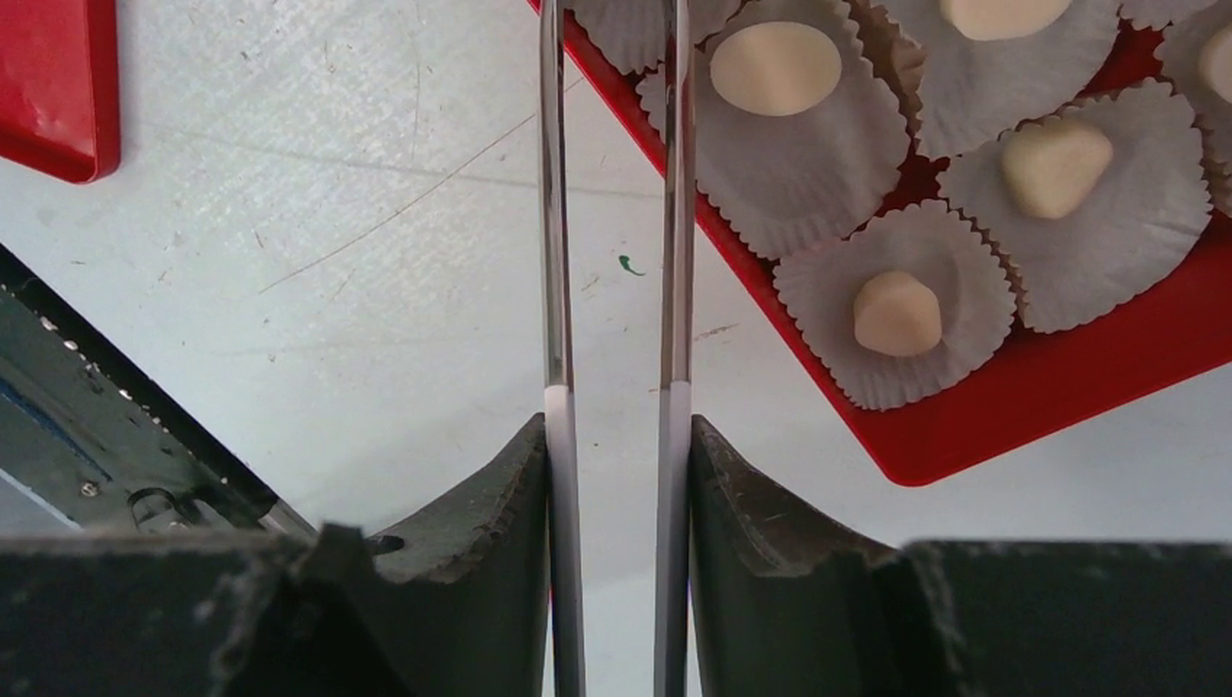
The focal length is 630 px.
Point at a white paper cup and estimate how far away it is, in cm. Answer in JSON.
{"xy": [921, 240], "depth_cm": 21.6}
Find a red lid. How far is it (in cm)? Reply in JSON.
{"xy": [57, 32], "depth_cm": 22.8}
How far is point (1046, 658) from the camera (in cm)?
3.0
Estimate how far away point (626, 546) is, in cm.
34.8
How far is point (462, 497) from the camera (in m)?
0.094
